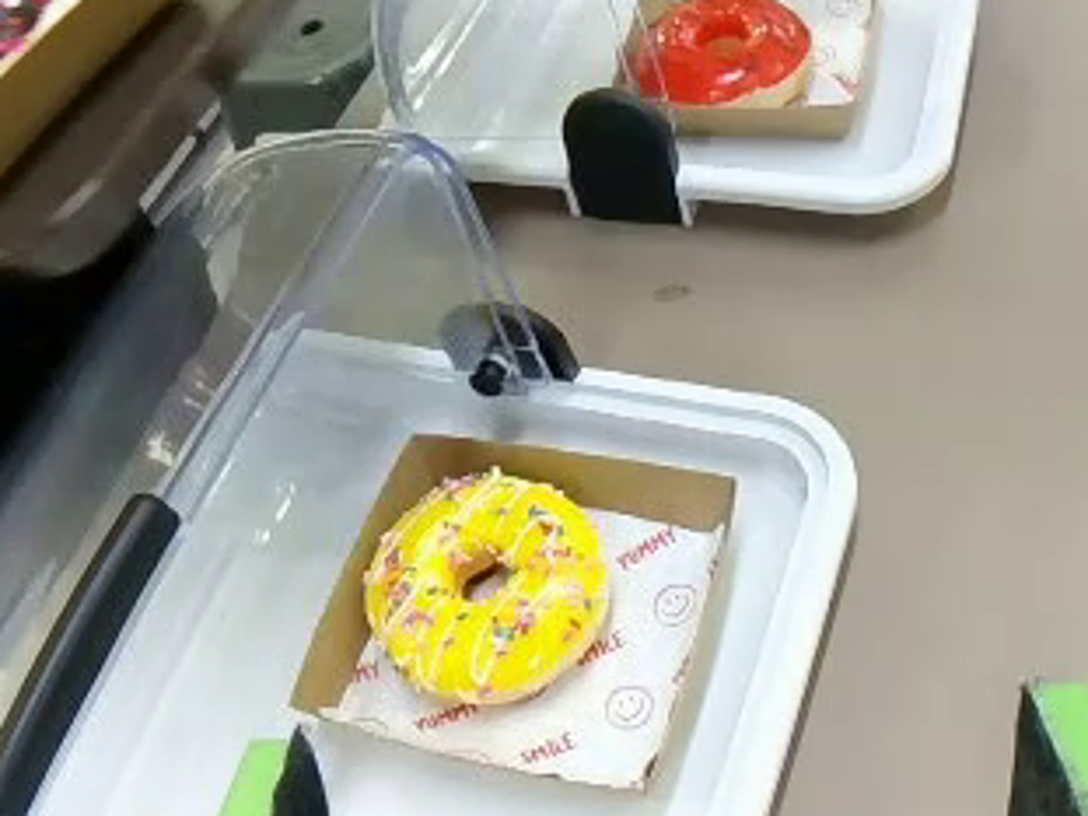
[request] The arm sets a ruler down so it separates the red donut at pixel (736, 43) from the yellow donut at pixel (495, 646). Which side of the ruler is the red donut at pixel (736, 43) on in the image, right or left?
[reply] Right
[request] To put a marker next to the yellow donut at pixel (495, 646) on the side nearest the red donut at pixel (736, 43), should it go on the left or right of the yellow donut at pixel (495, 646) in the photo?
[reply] Right
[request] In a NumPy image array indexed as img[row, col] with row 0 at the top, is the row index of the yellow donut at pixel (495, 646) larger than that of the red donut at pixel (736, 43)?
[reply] Yes
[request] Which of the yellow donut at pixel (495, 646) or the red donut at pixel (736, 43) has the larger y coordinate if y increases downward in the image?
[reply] The yellow donut
